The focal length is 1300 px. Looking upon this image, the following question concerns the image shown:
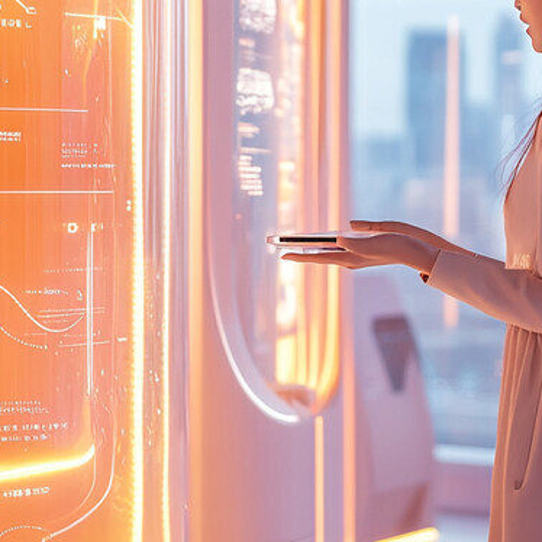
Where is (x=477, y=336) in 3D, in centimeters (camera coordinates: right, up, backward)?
(102, -33, -640)

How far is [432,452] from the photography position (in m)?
5.06

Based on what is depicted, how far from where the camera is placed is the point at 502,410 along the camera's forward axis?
1812 mm

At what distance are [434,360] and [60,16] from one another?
457 centimetres

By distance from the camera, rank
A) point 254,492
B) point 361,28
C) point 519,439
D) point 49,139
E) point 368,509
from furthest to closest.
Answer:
point 361,28 > point 368,509 > point 254,492 > point 49,139 > point 519,439

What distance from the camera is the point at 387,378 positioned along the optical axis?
5.06 metres

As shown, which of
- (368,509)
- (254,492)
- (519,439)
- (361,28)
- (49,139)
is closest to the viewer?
(519,439)

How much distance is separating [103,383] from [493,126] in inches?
168

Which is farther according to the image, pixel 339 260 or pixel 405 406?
pixel 405 406

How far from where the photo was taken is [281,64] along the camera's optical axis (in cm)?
297

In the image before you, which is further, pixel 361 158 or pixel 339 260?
pixel 361 158

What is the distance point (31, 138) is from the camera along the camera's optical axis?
2111 millimetres

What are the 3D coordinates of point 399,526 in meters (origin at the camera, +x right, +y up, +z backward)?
(0.49, -0.98, -4.95)

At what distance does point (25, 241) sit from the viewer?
2122mm

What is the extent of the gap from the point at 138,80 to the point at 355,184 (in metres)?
4.24

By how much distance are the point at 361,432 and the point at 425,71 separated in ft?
6.78

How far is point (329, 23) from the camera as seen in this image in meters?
3.13

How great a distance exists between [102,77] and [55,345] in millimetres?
452

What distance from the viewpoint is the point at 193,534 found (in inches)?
112

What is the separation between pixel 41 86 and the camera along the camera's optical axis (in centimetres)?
212

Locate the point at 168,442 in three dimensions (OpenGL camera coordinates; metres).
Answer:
(-0.18, -0.31, -2.32)

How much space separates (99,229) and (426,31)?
4.21 m

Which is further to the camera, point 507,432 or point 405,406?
point 405,406
